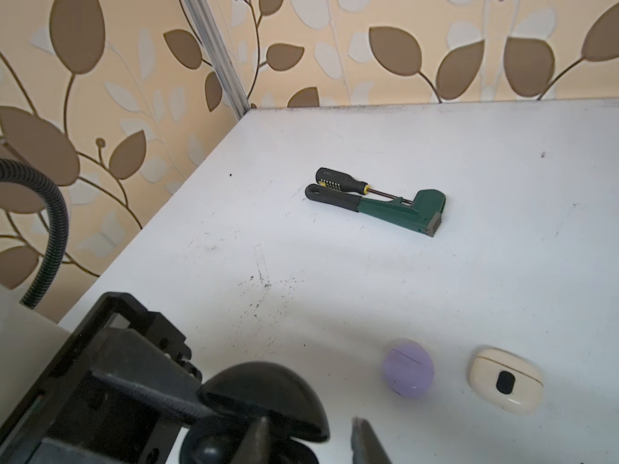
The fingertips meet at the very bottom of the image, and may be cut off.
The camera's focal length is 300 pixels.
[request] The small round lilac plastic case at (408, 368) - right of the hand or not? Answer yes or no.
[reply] Yes
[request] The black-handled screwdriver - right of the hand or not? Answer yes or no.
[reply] Yes
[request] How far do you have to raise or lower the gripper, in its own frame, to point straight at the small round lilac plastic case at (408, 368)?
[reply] Down by 13.8 cm
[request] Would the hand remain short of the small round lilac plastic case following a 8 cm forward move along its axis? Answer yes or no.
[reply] Yes
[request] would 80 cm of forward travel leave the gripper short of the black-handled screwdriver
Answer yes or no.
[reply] No
